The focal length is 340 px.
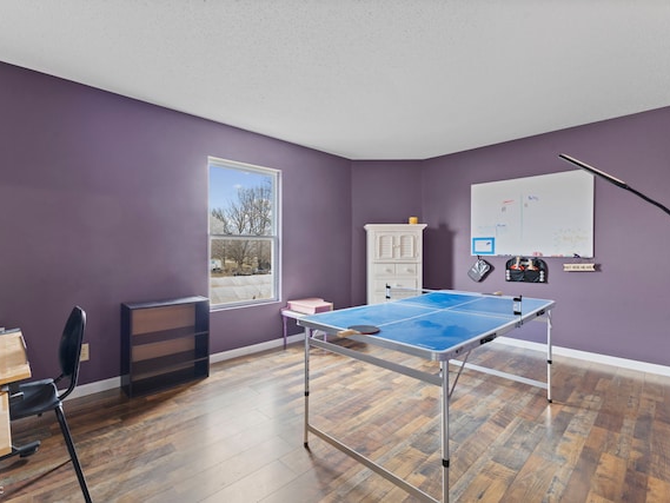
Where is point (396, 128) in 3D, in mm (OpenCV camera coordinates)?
(700, -1409, 3977)

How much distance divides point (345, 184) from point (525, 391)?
3453mm

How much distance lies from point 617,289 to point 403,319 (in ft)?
9.57

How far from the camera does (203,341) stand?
130 inches

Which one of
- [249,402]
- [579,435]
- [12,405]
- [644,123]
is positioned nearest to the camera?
[12,405]

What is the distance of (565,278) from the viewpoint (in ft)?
13.2

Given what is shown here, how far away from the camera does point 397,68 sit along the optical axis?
2.63 m

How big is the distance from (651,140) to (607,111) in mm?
527

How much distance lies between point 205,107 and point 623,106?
13.3 ft

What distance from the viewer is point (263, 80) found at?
278 centimetres

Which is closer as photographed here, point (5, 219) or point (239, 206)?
point (5, 219)

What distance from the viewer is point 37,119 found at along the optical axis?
260 centimetres

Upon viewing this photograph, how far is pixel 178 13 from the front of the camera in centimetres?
198

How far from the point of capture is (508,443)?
2.22 metres

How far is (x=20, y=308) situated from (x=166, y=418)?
1384 millimetres

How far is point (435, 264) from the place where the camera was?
5.19m

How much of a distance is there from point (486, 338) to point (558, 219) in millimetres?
2935

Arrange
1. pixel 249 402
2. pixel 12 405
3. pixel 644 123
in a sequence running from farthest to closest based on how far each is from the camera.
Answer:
pixel 644 123
pixel 249 402
pixel 12 405

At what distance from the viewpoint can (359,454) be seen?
2024 mm

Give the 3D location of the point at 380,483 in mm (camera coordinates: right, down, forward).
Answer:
(244, 1244, 1852)

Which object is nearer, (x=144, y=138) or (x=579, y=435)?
(x=579, y=435)

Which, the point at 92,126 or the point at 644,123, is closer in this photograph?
the point at 92,126

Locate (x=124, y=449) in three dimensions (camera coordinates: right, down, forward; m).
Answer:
(-1.31, 1.22, 2.09)
